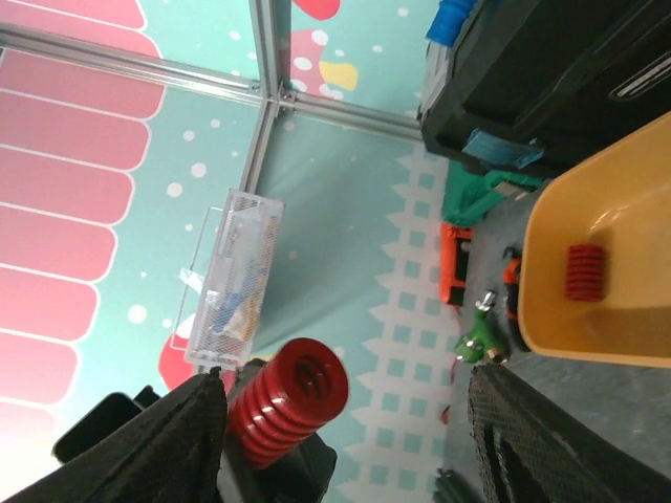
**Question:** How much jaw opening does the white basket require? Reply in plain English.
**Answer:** The white basket is approximately 0.083 m in width.

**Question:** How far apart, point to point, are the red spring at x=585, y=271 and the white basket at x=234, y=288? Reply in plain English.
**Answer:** The actual distance between the red spring at x=585, y=271 and the white basket at x=234, y=288 is close to 0.427 m.

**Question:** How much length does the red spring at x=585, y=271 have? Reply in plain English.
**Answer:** The true length of the red spring at x=585, y=271, not its pixel size, is 0.052 m.

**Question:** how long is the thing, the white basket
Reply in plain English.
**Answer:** From one end to the other, the white basket is roughly 0.245 m.

